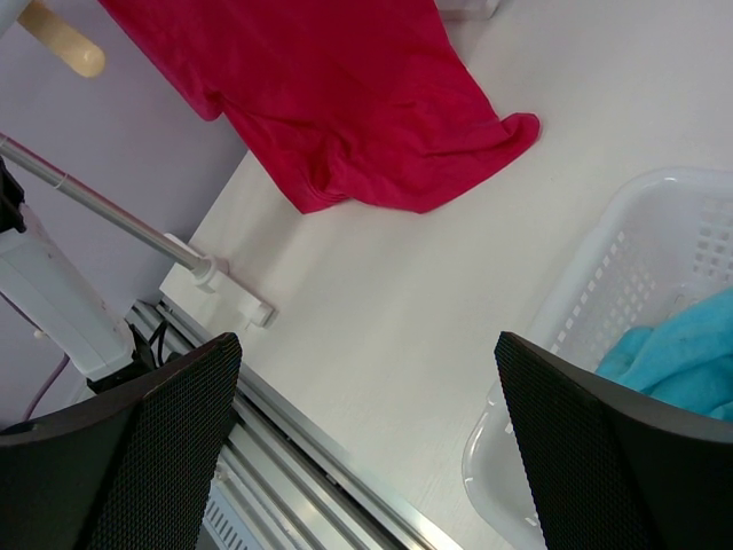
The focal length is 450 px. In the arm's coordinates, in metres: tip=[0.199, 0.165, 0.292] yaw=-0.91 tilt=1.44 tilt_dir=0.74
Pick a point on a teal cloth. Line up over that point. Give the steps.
Teal cloth: at (678, 361)
Where the gripper would land: (560, 459)
Gap right in the image ≈ 0.097 m
Gap up in the image ≈ 0.045 m
Image right, in the arm's axes = (cos(yaw), sin(yaw)) = (cos(-0.91), sin(-0.91)) = (0.614, -0.790)
Image up, in the arm's axes = (-sin(yaw), cos(yaw)) = (0.790, 0.614)
Move = gap right × image right + gap up × image up = 0.097 × (0.614, -0.790) + 0.045 × (0.790, 0.614) = (0.095, -0.049) m
New position = tip + move = (0.199, 0.165) + (0.095, -0.049) = (0.294, 0.116) m
Distance to move = √(0.095² + (-0.049)²) = 0.107 m
Lined up already (within 0.02 m)? 0.107 ≥ 0.02, so no
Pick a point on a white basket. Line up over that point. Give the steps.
White basket: at (655, 257)
Where the gripper would land: (560, 459)
Gap right in the image ≈ 0.107 m
Gap up in the image ≈ 0.126 m
Image right, in the arm's axes = (cos(yaw), sin(yaw)) = (cos(-0.91), sin(-0.91)) = (0.614, -0.790)
Image up, in the arm's axes = (-sin(yaw), cos(yaw)) = (0.790, 0.614)
Move = gap right × image right + gap up × image up = 0.107 × (0.614, -0.790) + 0.126 × (0.790, 0.614) = (0.165, -0.007) m
New position = tip + move = (0.199, 0.165) + (0.165, -0.007) = (0.364, 0.158) m
Distance to move = √(0.165² + (-0.007)²) = 0.165 m
Lined up already (within 0.02 m)? 0.165 ≥ 0.02, so no
